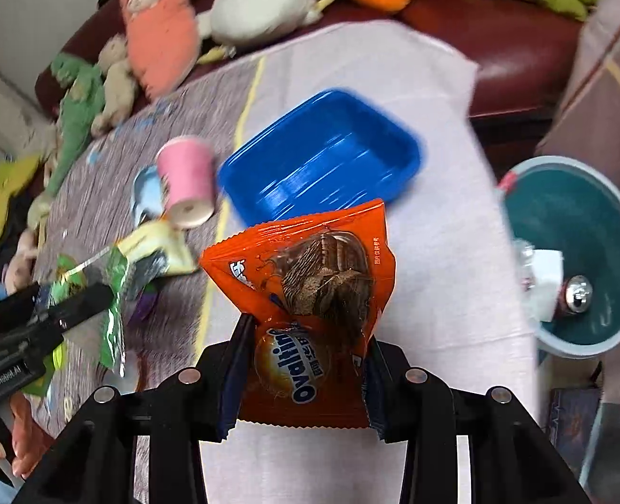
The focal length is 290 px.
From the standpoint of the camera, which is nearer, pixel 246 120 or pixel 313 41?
pixel 246 120

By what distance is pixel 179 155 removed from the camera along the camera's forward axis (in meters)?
0.287

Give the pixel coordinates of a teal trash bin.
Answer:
[613, 246]

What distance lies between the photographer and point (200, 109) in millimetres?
431

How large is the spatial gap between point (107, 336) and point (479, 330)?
9.78 inches

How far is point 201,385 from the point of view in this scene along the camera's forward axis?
0.072m

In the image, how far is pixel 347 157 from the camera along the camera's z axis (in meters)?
0.267

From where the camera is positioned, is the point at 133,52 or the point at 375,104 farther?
the point at 133,52

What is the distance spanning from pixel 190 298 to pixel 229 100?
31.8cm

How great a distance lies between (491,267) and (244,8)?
0.646 meters

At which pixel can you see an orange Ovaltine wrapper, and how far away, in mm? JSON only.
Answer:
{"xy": [308, 285], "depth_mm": 100}

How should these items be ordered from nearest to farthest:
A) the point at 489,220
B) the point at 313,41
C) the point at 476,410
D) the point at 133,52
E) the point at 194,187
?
the point at 476,410 < the point at 489,220 < the point at 194,187 < the point at 313,41 < the point at 133,52

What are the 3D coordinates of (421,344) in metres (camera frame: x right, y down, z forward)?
(0.077, 0.064, 0.185)

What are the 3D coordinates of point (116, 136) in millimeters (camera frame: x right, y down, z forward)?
(-457, -271, 542)

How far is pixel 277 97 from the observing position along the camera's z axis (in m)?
0.356

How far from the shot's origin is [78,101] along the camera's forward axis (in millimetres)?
706

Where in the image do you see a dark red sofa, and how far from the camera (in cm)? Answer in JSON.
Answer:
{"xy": [507, 41], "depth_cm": 36.0}

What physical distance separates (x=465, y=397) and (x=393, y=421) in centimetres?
2.4

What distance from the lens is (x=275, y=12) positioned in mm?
457

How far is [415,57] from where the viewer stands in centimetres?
30.6
